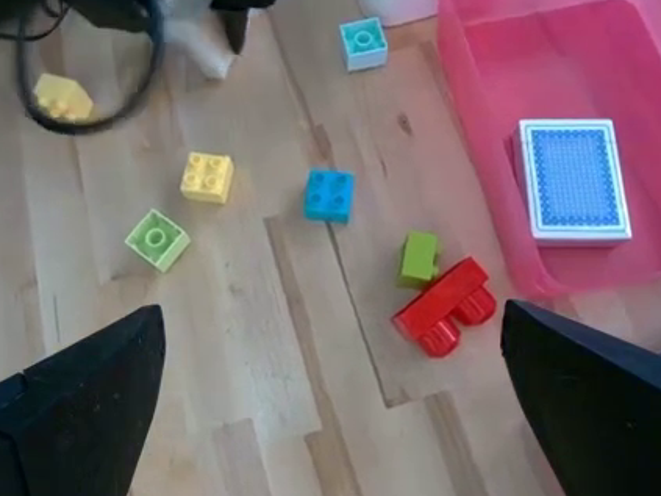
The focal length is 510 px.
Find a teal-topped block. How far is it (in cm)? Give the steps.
Location: (364, 39)
Edges: (360, 21), (369, 67)
Apparent span = √((369 - 360)² + (67 - 21)²) = 47 px
Real span ≈ 3.7 cm
Distance from the camera = focal length · real span / apparent span = 510 · 3.7 / 47 = 40.1 cm
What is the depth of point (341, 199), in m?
0.361
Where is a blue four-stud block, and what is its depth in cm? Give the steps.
Location: (328, 183)
Edges: (326, 220), (332, 171)
Apparent span = √((332 - 326)² + (220 - 171)²) = 49 px
Real span ≈ 3.5 cm
Distance from the camera = focal length · real span / apparent span = 510 · 3.5 / 49 = 36.4 cm
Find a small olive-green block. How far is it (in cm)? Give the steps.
Location: (155, 240)
Edges: (137, 223), (178, 256)
Apparent span = √((178 - 137)² + (256 - 223)²) = 53 px
Real span ≈ 3.8 cm
Distance from the camera = focal length · real span / apparent span = 510 · 3.8 / 53 = 36.6 cm
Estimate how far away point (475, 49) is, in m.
0.415
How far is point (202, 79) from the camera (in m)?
0.428
